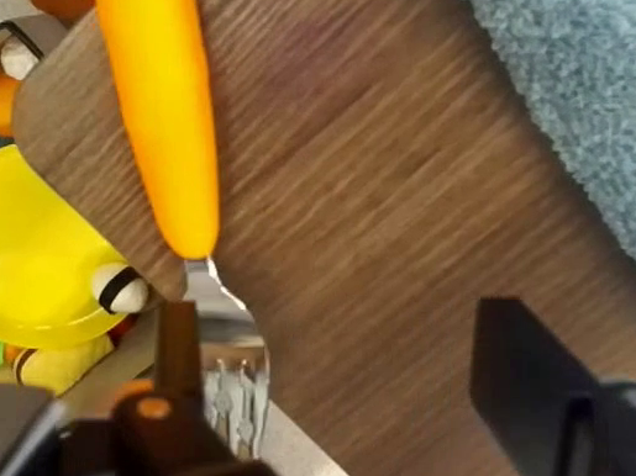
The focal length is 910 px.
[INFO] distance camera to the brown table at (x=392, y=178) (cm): 22.4
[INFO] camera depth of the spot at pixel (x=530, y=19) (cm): 19.4
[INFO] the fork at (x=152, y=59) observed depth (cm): 19.7
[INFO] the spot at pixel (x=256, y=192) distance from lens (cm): 22.2
